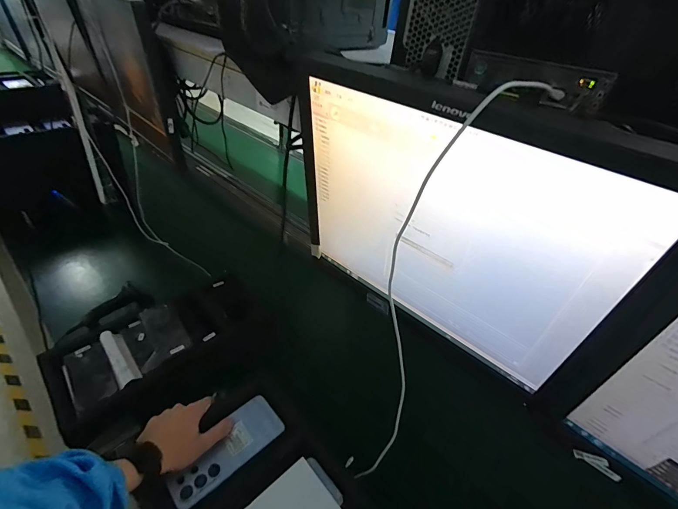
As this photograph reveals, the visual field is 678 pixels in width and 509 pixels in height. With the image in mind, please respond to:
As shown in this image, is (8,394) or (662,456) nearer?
(662,456)

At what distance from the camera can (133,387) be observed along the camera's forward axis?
0.72 meters

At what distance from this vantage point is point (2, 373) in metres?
1.56

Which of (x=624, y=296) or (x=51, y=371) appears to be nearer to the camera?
(x=624, y=296)

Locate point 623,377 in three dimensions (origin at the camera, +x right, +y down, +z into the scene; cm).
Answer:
(24.9, 10.8, 30.1)

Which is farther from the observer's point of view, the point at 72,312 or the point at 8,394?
the point at 8,394

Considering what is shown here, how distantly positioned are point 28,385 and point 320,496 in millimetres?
1675

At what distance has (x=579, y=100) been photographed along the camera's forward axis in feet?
1.32

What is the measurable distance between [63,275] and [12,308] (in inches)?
41.41

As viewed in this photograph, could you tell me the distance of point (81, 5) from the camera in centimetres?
78.3

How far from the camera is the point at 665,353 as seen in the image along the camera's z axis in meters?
0.27

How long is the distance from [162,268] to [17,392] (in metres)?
0.81

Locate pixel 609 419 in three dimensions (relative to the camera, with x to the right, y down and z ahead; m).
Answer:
(0.258, 0.157, 0.327)

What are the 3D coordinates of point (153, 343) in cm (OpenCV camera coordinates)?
(-44.2, 21.1, 81.7)

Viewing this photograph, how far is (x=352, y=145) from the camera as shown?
383mm

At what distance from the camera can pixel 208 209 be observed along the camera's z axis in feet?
4.88

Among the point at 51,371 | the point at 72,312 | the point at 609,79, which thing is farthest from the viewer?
the point at 72,312

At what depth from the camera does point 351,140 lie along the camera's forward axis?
14.90 inches

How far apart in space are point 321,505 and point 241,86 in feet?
2.16

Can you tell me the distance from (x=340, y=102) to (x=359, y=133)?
0.119ft

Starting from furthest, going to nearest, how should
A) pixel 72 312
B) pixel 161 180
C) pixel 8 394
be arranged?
pixel 8 394 → pixel 161 180 → pixel 72 312

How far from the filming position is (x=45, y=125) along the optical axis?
1.29 m

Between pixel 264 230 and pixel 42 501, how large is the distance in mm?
768
